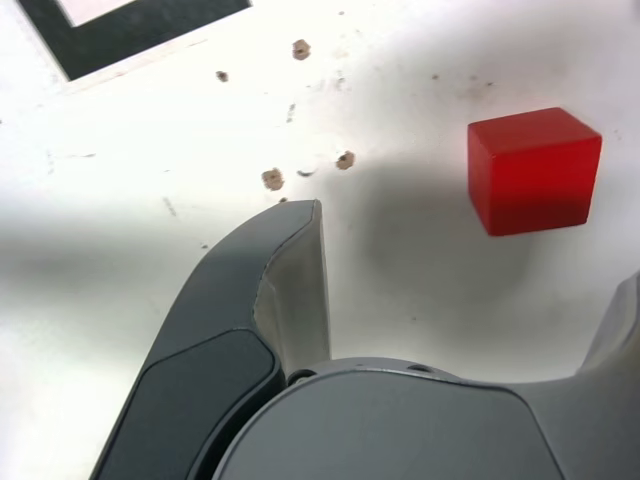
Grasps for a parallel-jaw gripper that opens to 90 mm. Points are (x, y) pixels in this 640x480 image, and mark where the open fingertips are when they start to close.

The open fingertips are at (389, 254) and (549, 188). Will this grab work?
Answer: No

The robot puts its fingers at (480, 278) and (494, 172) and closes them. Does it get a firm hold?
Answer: No

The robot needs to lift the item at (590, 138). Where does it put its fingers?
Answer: [[427, 191], [619, 117]]

